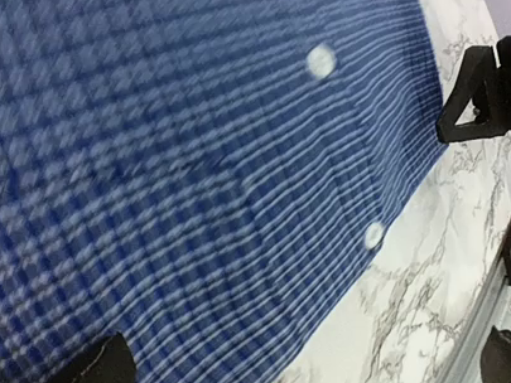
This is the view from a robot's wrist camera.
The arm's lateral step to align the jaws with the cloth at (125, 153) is five centimetres left.
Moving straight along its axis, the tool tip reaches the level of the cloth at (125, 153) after four centimetres.
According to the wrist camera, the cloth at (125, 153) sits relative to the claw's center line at four centimetres up.
